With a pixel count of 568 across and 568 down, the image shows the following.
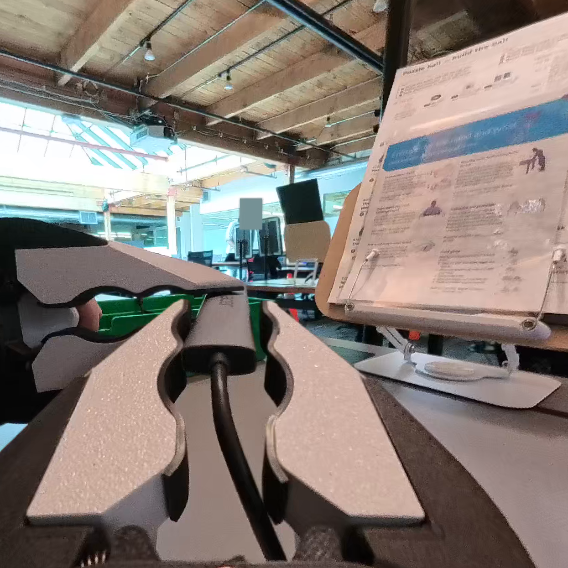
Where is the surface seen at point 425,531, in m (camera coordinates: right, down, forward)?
(0.023, 0.041, 0.060)

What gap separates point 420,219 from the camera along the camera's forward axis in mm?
543

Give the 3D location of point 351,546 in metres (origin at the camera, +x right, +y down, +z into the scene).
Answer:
(0.012, 0.046, 0.061)

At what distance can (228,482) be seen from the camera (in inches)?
10.38

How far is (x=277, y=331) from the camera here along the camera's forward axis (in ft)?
0.365

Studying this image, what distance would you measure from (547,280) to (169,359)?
445 millimetres

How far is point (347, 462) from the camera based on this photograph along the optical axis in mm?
70

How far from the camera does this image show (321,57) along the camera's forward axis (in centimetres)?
523.1

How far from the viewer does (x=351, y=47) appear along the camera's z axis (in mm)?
4329

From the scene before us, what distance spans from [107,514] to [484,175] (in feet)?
1.859

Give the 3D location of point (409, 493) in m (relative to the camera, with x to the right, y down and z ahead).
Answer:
(0.022, 0.038, 0.066)

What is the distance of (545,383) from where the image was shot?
0.533 metres

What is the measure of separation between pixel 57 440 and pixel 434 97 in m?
0.700

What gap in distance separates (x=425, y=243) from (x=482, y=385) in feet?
0.659

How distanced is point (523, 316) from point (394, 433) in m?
0.407

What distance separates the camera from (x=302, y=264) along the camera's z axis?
4.728 meters

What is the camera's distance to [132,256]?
0.512 feet

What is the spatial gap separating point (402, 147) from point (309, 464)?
2.025ft
